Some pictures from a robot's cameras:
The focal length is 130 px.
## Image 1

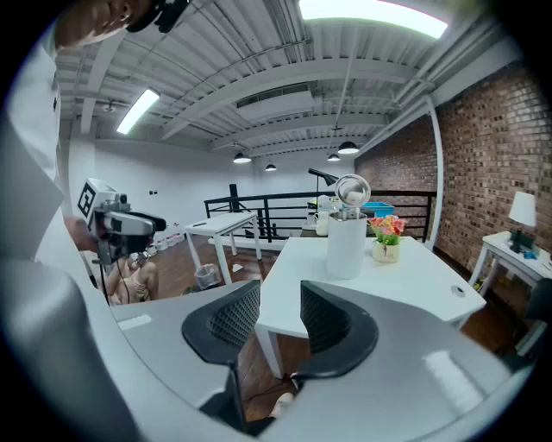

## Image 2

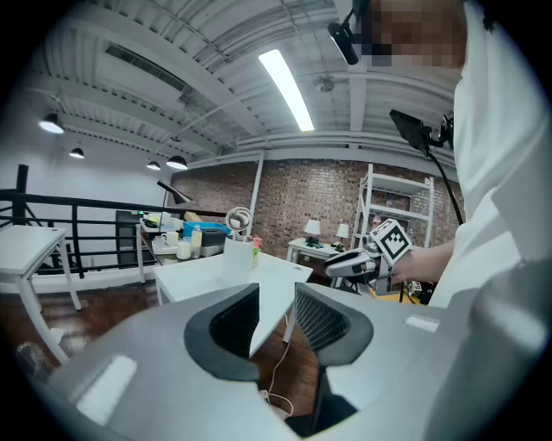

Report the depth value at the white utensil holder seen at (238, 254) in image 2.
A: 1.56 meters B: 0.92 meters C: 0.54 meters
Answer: C
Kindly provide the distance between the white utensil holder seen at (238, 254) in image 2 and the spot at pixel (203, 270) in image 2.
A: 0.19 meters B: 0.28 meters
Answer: B
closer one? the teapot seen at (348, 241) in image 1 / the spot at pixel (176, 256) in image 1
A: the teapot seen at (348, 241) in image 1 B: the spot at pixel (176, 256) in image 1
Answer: A
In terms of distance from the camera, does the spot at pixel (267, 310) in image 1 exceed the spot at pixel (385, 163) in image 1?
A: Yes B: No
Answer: B
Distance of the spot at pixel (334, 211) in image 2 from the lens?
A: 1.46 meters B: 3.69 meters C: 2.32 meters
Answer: C
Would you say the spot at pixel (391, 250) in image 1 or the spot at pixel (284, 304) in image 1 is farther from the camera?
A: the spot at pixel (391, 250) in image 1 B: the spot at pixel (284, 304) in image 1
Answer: A
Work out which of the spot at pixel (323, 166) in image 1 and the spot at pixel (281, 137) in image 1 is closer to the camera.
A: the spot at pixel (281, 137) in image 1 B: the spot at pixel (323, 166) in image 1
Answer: A
